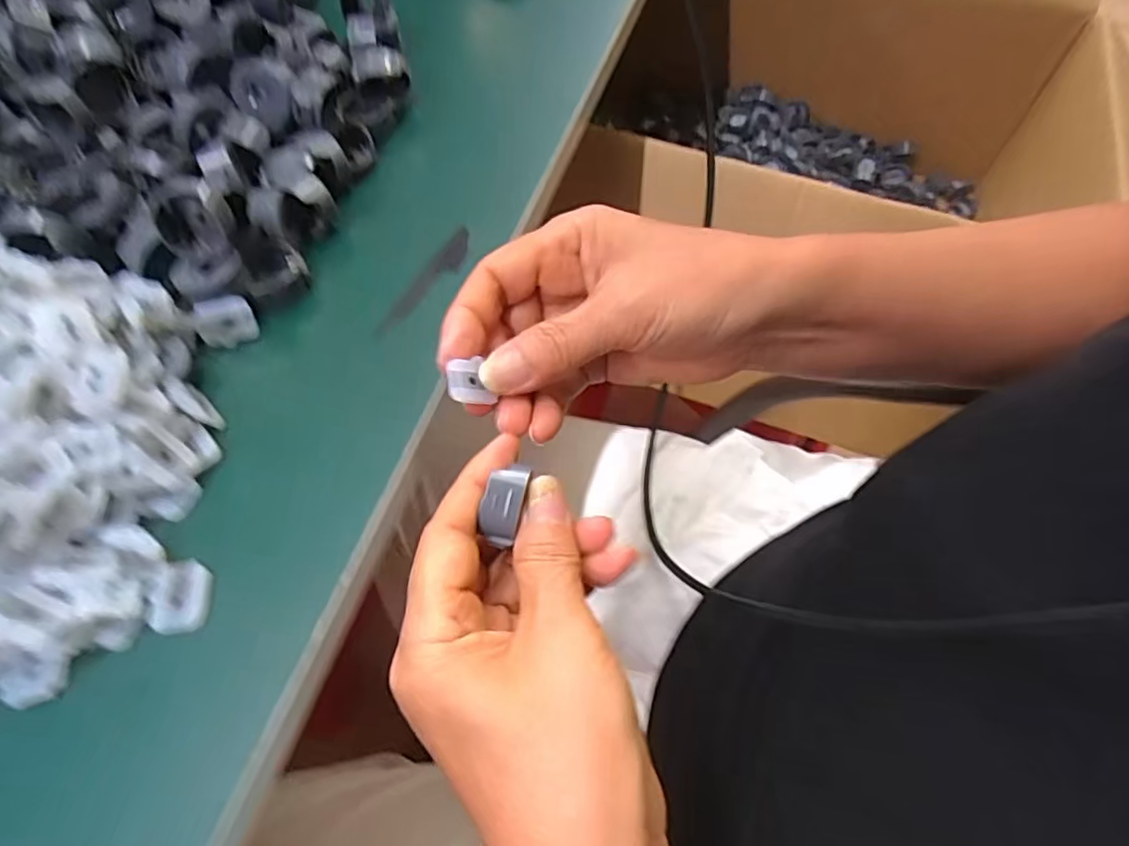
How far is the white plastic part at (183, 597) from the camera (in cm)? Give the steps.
Opposite edges: (179, 561), (179, 634)
True span ≈ 2.4 cm
Span in pixels = 634 - 561 = 73 px
Focal length ≈ 640 px
Depth = focal length × true span / span in pixels = 640 × 2.4 / 73 = 21.0 cm
